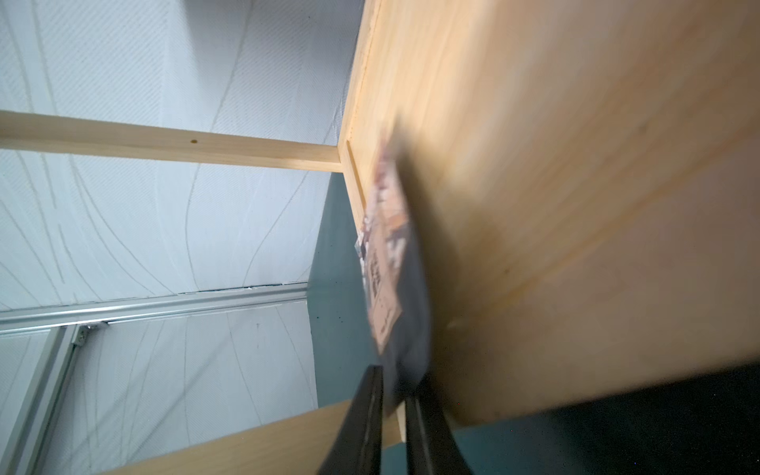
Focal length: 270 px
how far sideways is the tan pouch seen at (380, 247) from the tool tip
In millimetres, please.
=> Left 4 millimeters
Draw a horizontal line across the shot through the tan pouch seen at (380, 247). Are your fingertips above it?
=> No
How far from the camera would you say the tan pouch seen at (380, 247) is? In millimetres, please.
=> Roughly 114 millimeters
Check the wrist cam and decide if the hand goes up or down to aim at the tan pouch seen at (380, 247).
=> Up
